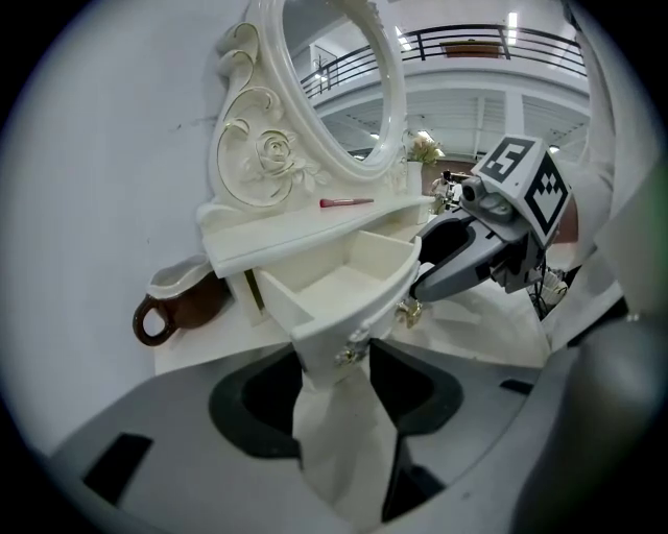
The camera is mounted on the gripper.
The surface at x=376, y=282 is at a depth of 0.160 m.
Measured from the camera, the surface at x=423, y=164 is 0.584 m away.
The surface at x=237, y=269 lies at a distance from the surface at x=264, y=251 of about 0.025 m.
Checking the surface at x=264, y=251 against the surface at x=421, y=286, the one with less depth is the surface at x=264, y=251.
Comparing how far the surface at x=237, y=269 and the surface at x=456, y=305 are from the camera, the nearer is the surface at x=237, y=269.
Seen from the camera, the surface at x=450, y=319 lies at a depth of 0.155 m.
